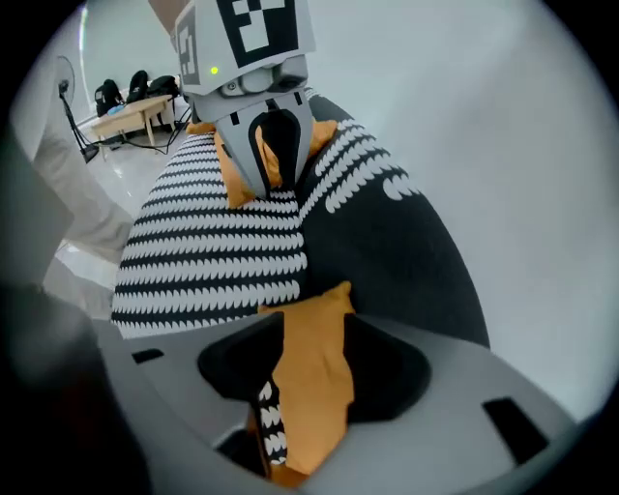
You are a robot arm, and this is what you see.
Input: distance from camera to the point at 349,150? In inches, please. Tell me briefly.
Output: Looks like 11.7 inches.
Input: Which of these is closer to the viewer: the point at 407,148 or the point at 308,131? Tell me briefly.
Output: The point at 308,131 sits closer.
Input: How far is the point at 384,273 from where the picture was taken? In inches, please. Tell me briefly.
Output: Its depth is about 8.2 inches.
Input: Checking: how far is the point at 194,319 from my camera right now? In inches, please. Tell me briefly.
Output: About 9.0 inches from the camera.
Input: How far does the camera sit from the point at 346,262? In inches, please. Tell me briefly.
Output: Estimated at 10.5 inches.
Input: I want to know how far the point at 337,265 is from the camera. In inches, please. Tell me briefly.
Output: Roughly 11.2 inches.
